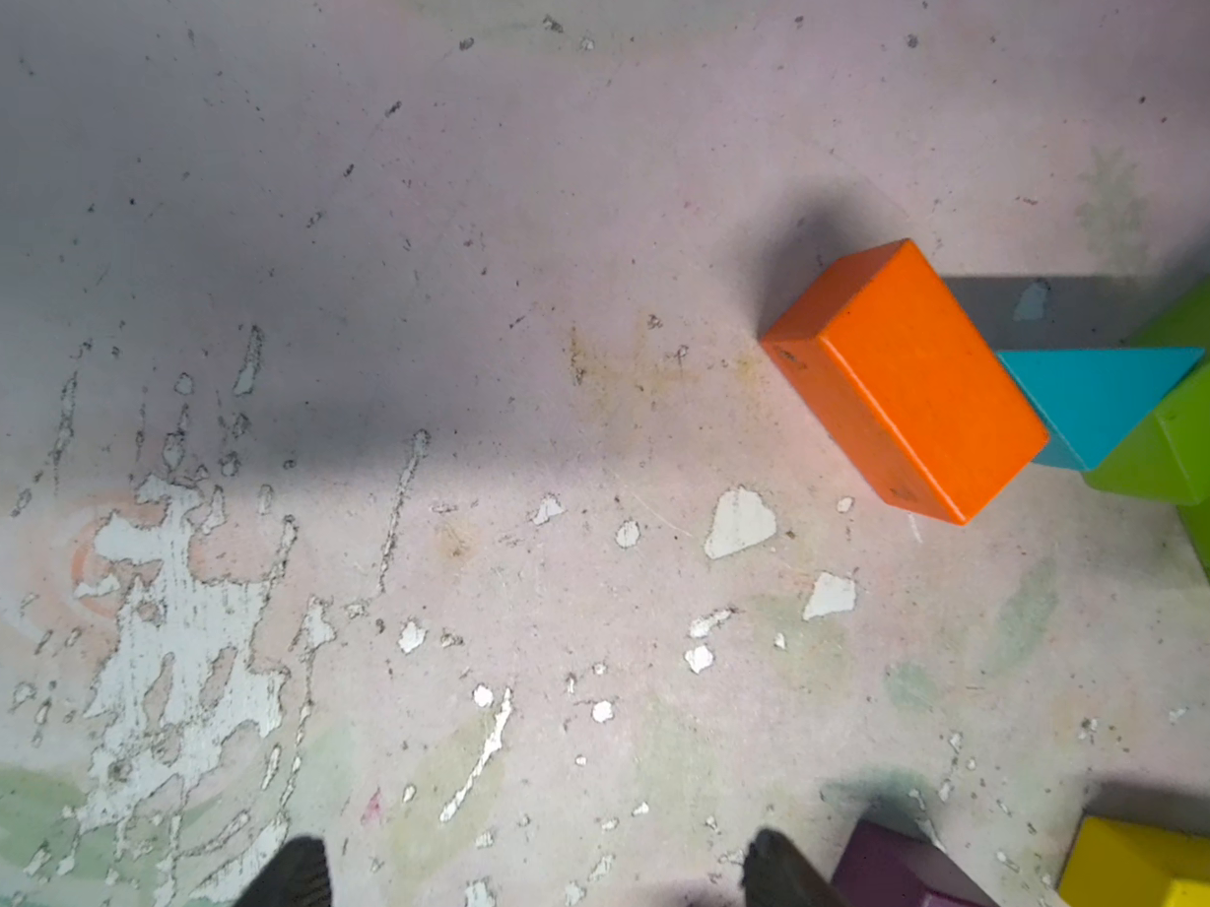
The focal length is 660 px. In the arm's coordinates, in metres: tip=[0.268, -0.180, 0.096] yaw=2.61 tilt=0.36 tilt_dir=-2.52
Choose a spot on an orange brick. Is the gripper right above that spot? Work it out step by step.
Orange brick: at (903, 378)
Where the gripper would land: (494, 606)
Gap right in the picture ≈ 0.091 m
Gap up in the picture ≈ 0.057 m
Picture right, in the arm's axes = (cos(yaw), sin(yaw)) = (cos(2.61), sin(2.61)) = (-0.862, 0.507)
Picture up, in the arm's axes = (-sin(yaw), cos(yaw)) = (-0.507, -0.862)
Move = gap right * picture right + gap up * picture up = 0.091 * (-0.862, 0.507) + 0.057 * (-0.507, -0.862) = (-0.107, -0.003) m
Goal = tip + move = (0.268, -0.180) + (-0.107, -0.003) = (0.161, -0.183) m
Distance to move = sqrt((-0.107)^2 + (-0.003)^2) = 0.107 m
Lined up (within 0.02 m)? 0.107 >= 0.02, so no
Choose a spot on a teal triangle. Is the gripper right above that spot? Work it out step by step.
Teal triangle: at (1099, 407)
Where the gripper would land: (494, 606)
Gap right in the picture ≈ 0.143 m
Gap up in the picture ≈ 0.051 m
Picture right, in the arm's axes = (cos(yaw), sin(yaw)) = (cos(2.61), sin(2.61)) = (-0.862, 0.507)
Picture up, in the arm's axes = (-sin(yaw), cos(yaw)) = (-0.507, -0.862)
Move = gap right * picture right + gap up * picture up = 0.143 * (-0.862, 0.507) + 0.051 * (-0.507, -0.862) = (-0.149, 0.029) m
Goal = tip + move = (0.268, -0.180) + (-0.149, 0.029) = (0.119, -0.151) m
Distance to move = sqrt((-0.149)^2 + 0.029^2) = 0.152 m
Lined up (within 0.02 m)? 0.152 >= 0.02, so no
